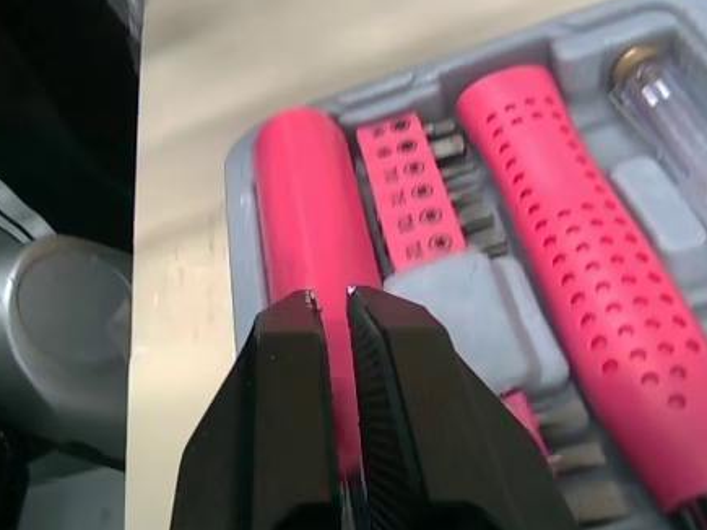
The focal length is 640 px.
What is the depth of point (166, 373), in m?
0.161
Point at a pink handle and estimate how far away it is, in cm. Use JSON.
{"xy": [647, 368], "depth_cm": 10.5}
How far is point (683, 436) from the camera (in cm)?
9.8
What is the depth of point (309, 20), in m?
0.230
